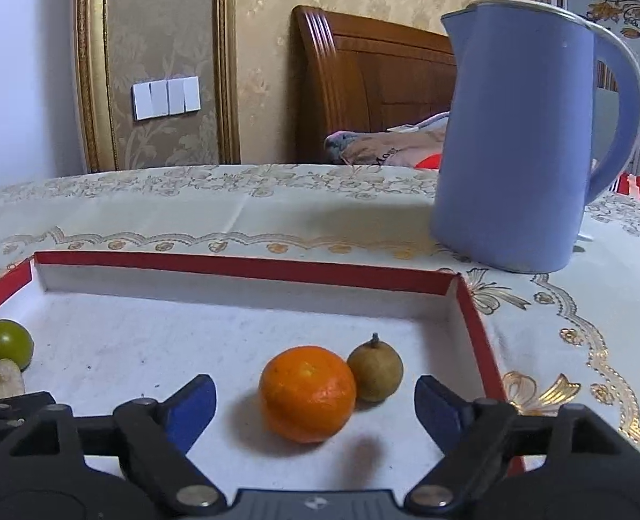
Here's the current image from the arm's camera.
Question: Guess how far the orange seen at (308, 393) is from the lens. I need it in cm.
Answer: 15.6 centimetres

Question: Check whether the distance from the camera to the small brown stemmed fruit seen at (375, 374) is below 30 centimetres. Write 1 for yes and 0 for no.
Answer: 1

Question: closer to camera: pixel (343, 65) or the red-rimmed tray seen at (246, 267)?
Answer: the red-rimmed tray seen at (246, 267)

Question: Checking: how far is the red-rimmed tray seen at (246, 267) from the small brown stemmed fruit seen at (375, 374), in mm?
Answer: 112 millimetres

